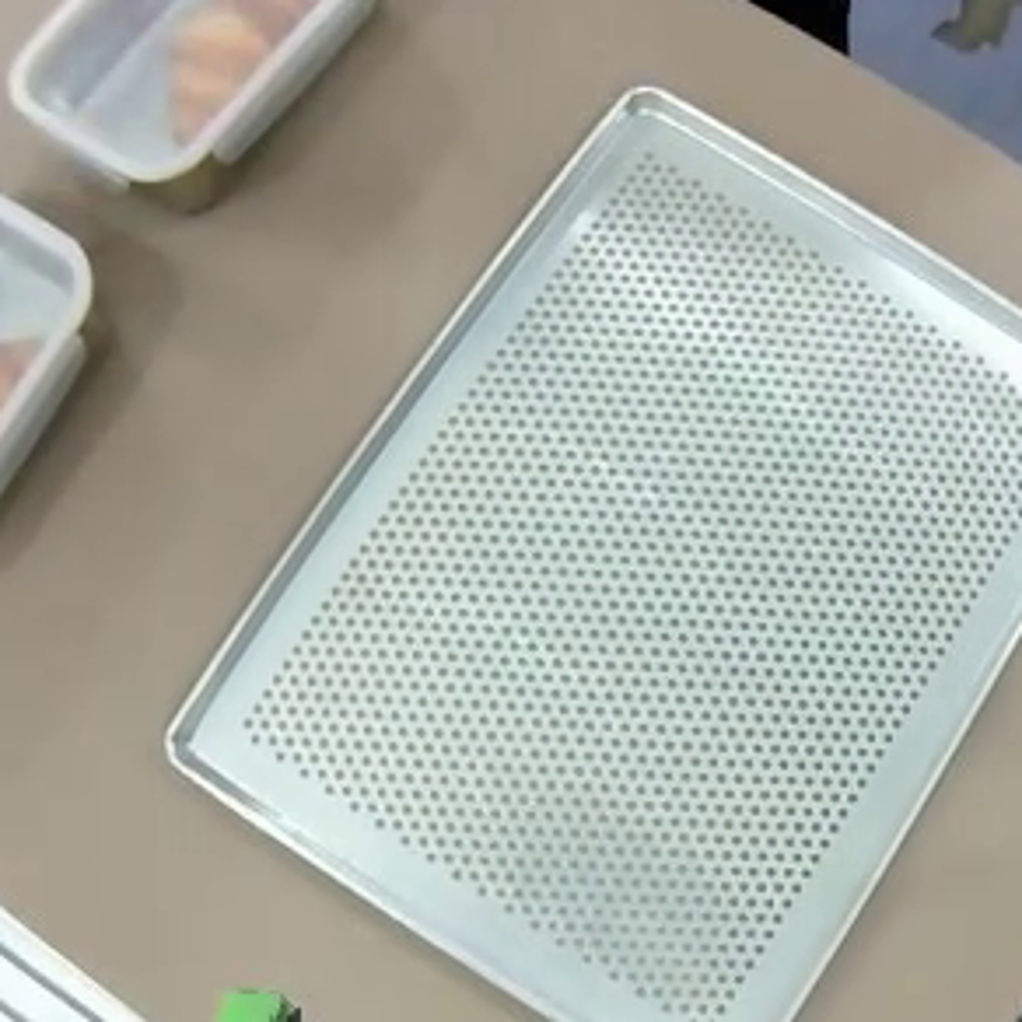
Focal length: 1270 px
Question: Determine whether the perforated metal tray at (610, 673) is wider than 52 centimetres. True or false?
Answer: False.

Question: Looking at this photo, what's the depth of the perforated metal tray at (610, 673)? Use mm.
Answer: Around 578 millimetres.

